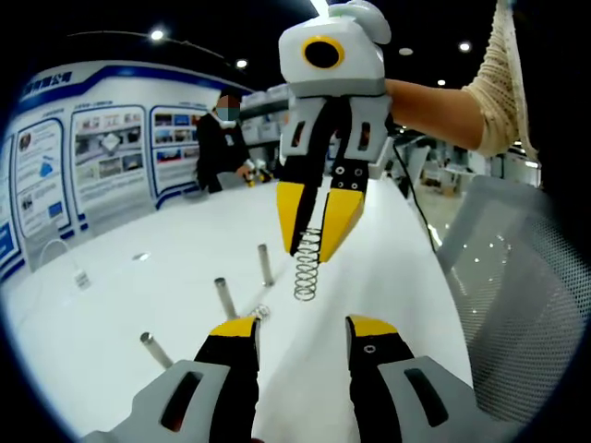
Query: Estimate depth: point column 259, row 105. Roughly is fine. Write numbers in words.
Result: Eight feet.
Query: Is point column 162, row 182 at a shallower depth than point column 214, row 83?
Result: Yep.
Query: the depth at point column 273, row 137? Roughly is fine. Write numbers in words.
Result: Eight feet.
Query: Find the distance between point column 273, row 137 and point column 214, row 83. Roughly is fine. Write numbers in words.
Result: Four feet.
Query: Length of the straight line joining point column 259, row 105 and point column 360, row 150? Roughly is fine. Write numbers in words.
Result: Nine feet.
